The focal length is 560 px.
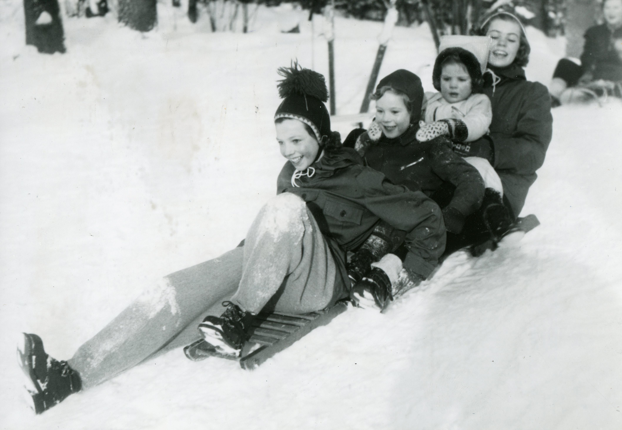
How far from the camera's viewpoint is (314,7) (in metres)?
9.48

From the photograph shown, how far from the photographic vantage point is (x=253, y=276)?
2.30 metres

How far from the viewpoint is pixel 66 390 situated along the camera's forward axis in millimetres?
2281

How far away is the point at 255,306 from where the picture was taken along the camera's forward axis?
7.61 feet

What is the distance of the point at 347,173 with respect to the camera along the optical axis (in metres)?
2.63

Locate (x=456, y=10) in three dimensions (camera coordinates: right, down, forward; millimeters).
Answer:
(2333, -3270, 9000)

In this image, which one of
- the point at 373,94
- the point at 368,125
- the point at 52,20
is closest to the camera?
the point at 373,94

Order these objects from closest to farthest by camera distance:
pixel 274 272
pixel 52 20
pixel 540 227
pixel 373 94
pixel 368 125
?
pixel 274 272
pixel 373 94
pixel 540 227
pixel 368 125
pixel 52 20

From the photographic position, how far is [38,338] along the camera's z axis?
87.2 inches

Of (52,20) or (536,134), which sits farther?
(52,20)

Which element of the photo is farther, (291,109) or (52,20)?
(52,20)

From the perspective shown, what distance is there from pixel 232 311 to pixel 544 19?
10741mm

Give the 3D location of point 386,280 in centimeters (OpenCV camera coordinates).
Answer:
(33, 29, 249)

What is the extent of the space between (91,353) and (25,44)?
19.6 feet

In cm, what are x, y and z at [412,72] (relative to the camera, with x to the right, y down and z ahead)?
(53, -74, 292)

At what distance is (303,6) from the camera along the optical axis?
10.2 m

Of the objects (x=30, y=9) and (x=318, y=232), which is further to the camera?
(x=30, y=9)

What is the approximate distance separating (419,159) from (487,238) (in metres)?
0.58

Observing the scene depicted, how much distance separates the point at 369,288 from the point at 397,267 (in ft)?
0.74

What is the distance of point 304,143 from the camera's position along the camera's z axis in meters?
2.65

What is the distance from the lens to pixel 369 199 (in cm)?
257

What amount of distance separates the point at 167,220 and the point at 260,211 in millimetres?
2244

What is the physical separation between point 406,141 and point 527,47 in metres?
1.06
